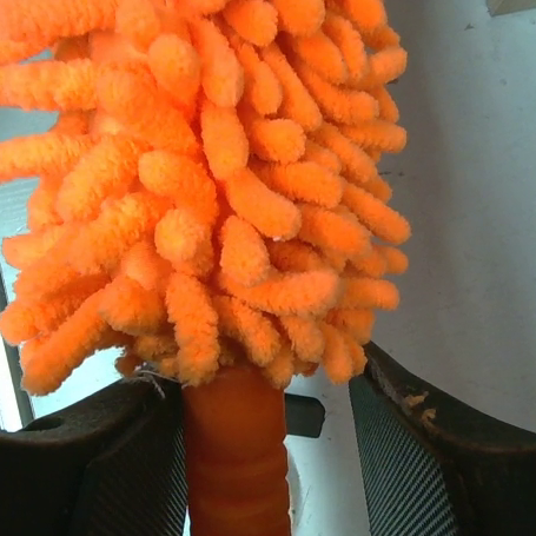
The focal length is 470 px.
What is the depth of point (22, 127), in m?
0.25
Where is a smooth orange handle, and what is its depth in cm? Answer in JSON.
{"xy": [236, 471], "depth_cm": 10.8}
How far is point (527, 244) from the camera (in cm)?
27.0
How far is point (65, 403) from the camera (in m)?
0.24
